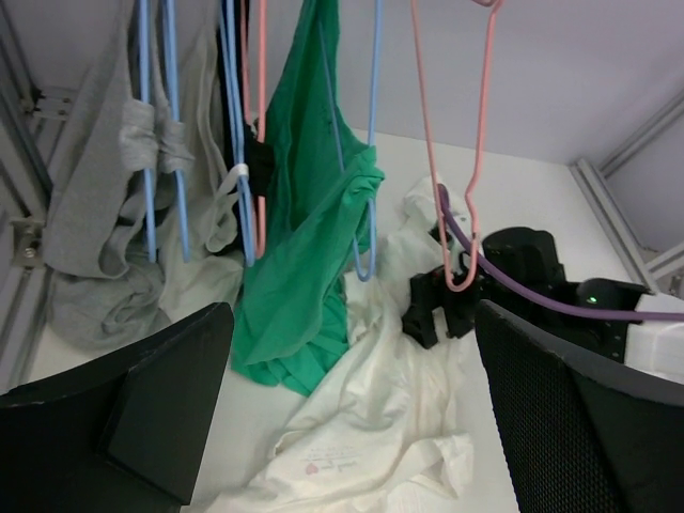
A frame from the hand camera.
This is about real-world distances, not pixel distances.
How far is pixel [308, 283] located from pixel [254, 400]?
Approx. 21.9 centimeters.
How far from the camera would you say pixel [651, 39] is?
Approx. 72.8 centimeters.
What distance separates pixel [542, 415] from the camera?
Approx. 9.5 centimeters.
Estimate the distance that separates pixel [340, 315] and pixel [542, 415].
Approx. 49.0 centimeters.
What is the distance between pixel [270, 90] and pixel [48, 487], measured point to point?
Approx. 75.3 centimeters.
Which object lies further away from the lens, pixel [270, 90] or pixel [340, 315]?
Pixel [270, 90].
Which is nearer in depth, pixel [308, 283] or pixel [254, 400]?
Pixel [308, 283].
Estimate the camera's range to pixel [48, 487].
Approx. 6.5 centimeters.
